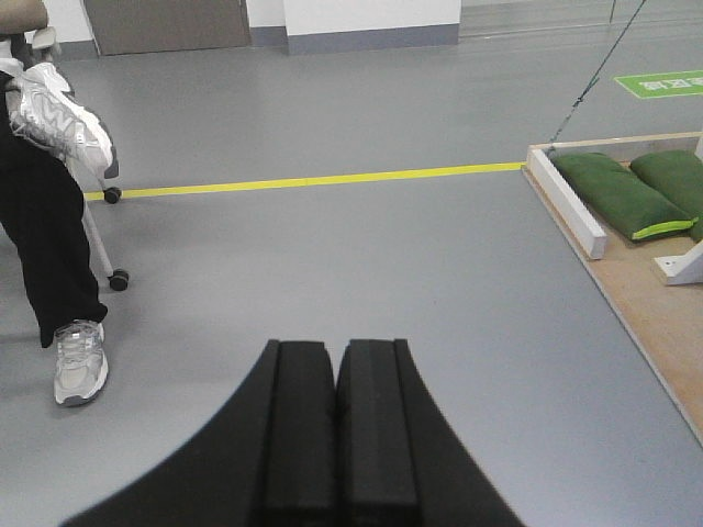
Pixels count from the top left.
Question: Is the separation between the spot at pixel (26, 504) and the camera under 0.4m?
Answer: No

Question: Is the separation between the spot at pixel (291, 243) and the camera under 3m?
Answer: Yes

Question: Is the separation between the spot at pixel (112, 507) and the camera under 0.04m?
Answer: No

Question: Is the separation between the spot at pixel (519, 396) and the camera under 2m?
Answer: Yes

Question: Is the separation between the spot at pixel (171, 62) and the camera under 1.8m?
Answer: No

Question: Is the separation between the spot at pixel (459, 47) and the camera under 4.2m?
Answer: Yes

